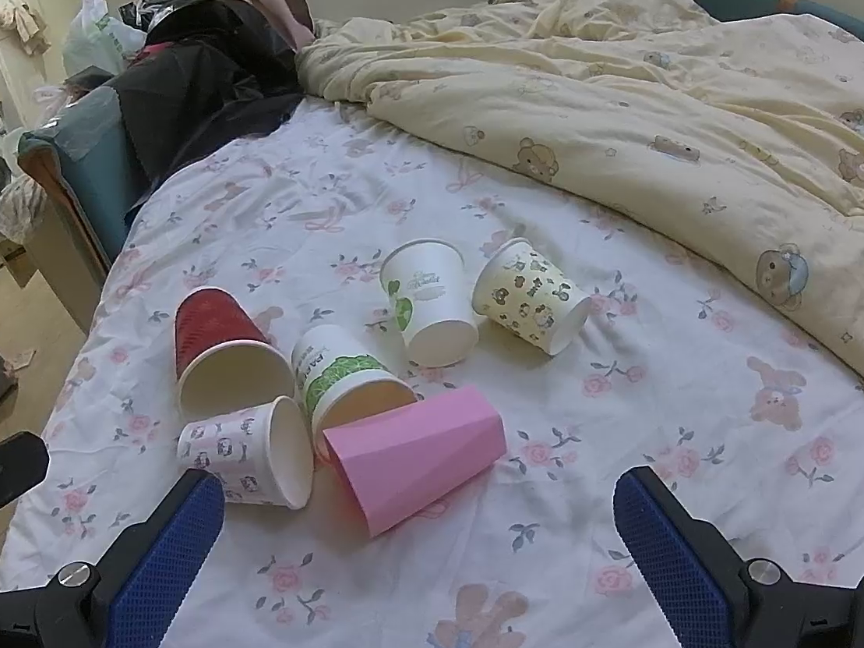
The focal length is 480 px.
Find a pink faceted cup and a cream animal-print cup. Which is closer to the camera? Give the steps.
Pink faceted cup: at (415, 458), depth ≈ 25.2 cm
Cream animal-print cup: at (528, 298), depth ≈ 33.2 cm
Comparison: 25.2 < 33.2
Closer to the camera: pink faceted cup
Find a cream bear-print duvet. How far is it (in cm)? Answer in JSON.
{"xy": [750, 130], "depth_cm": 43.0}
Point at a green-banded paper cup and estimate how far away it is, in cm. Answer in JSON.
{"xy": [345, 376], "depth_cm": 28.3}
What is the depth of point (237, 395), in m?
0.31
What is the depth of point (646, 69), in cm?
61.5
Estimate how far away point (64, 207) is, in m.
0.48
